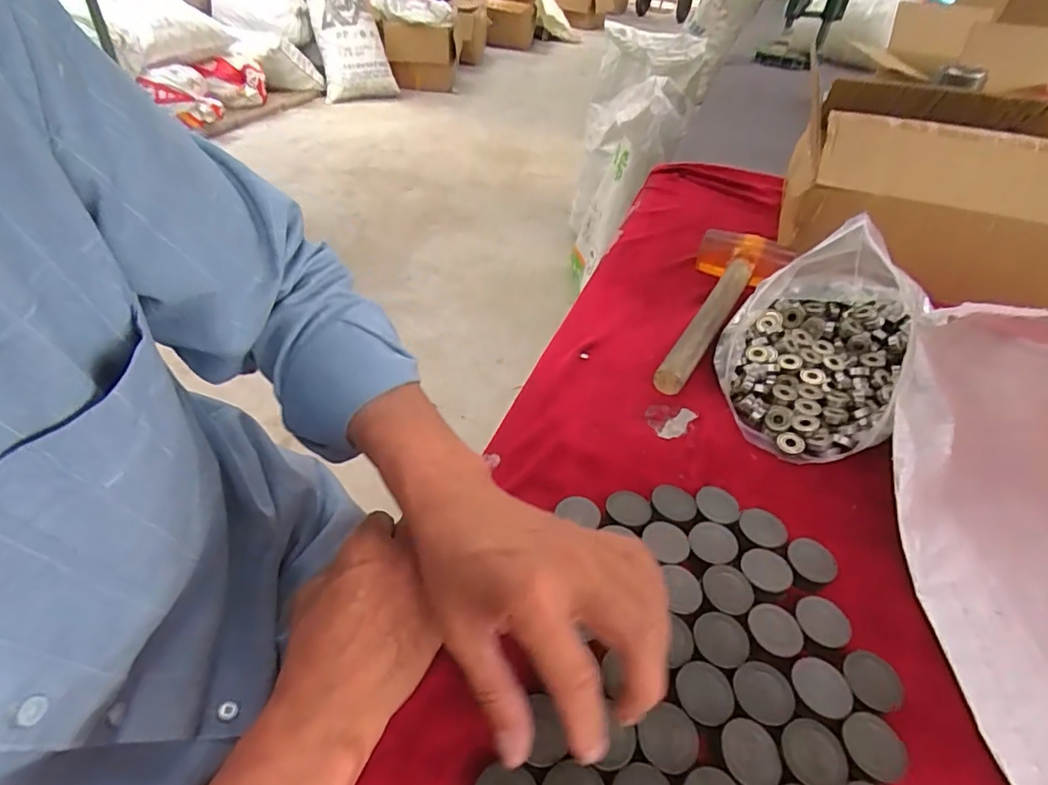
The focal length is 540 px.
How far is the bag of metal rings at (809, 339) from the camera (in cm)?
48.4
